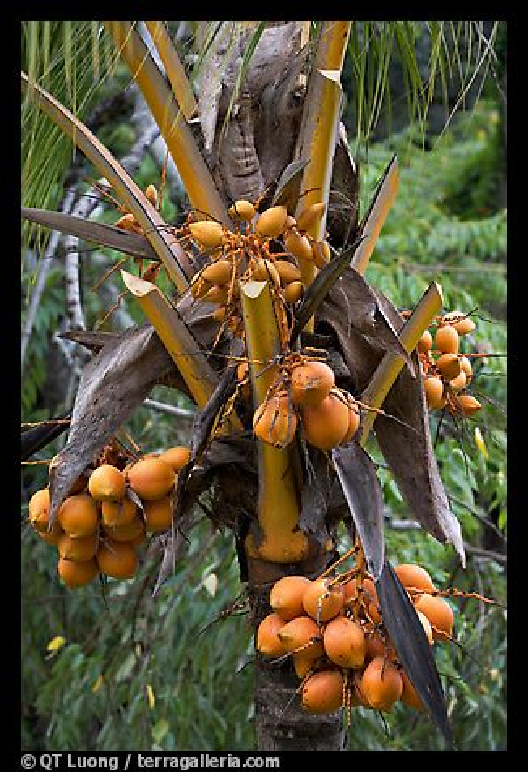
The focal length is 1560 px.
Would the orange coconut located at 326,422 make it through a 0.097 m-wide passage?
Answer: Nope
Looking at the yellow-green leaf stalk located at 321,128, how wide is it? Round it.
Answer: 0.1 m
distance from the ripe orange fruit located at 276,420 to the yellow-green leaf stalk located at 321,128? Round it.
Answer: 1.0 m
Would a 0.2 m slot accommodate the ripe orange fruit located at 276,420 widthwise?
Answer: Yep
